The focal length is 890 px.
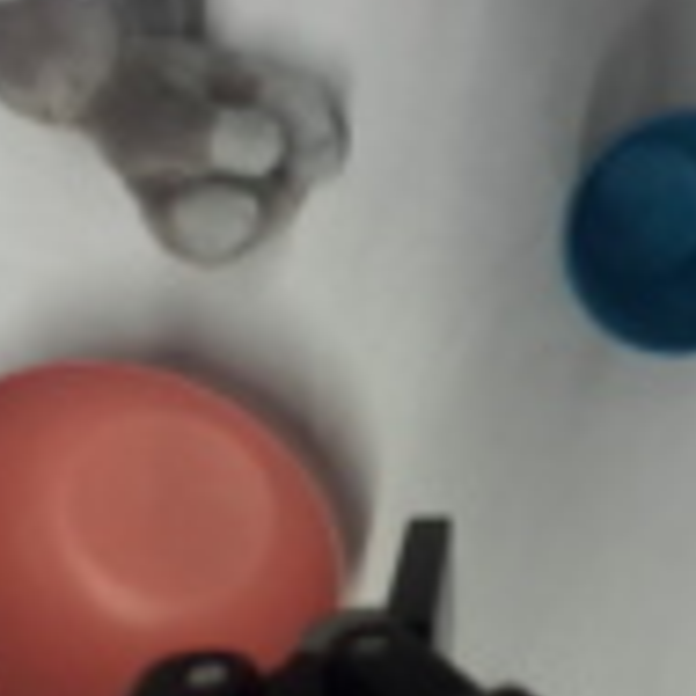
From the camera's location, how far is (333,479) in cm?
40.3

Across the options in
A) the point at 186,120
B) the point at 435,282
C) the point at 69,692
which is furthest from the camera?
the point at 69,692

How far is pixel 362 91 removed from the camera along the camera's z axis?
1.186 feet

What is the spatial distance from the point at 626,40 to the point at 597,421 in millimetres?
155

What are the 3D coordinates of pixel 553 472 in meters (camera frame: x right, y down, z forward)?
(0.091, 0.055, 0.384)

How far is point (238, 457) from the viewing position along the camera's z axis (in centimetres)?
40.6

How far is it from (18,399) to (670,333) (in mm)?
251

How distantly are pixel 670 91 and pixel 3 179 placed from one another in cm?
26.7

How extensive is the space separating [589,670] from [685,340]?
0.645 feet

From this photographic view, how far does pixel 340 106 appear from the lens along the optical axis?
36.4 cm

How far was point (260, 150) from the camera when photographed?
1.023 feet

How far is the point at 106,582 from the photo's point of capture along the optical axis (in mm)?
430

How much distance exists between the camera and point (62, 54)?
31.8cm

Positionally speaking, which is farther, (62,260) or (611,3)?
(62,260)

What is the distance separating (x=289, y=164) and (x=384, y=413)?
0.369ft

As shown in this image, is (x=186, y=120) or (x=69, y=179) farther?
(x=69, y=179)

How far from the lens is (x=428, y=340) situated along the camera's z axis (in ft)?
1.247

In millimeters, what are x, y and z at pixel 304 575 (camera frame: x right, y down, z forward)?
(-19, 100, 395)

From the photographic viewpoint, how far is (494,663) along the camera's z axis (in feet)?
1.348

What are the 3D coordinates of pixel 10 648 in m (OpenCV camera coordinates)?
(-0.142, 0.131, 0.411)

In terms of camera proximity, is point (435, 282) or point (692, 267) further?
point (435, 282)

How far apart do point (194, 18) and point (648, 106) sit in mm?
177

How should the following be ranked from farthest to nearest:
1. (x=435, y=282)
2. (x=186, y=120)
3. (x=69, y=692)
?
1. (x=69, y=692)
2. (x=435, y=282)
3. (x=186, y=120)
